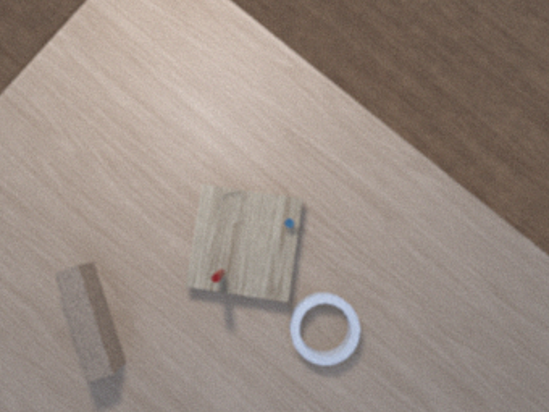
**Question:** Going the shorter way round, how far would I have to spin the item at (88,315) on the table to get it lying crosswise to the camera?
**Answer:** 70 degrees

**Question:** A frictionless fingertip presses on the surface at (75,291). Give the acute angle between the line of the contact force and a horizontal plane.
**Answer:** 89 degrees

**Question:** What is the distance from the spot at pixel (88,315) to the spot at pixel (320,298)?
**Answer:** 13 inches

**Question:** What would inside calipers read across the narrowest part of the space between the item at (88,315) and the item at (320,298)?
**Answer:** 10 inches

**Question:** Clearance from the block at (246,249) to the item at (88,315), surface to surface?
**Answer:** 5 inches

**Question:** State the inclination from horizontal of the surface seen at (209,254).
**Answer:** 0 degrees

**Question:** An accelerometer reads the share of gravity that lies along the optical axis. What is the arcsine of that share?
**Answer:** 86 degrees

